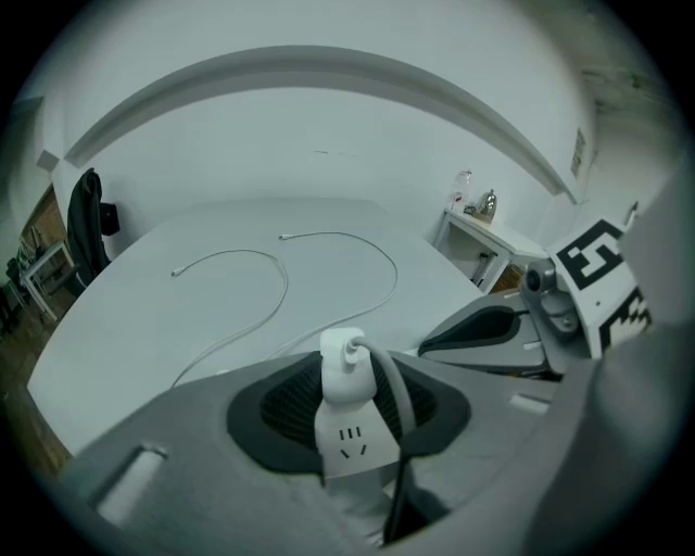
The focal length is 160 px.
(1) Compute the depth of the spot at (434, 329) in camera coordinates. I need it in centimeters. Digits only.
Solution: 15.1
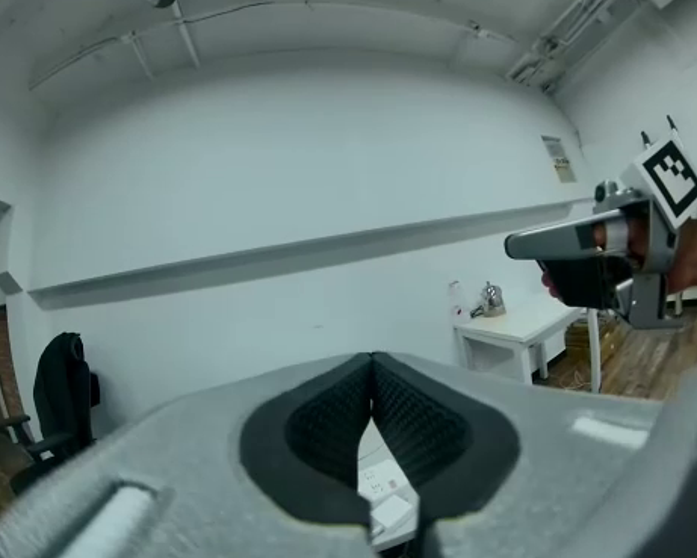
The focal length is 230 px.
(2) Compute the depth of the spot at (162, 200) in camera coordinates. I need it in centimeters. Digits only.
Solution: 117.8
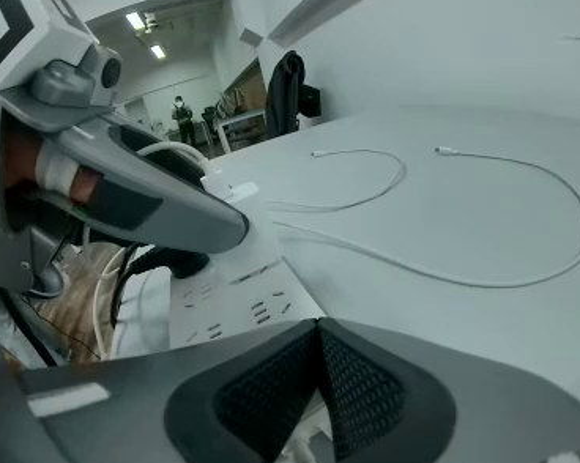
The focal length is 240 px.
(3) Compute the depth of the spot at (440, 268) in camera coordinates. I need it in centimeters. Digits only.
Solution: 16.0
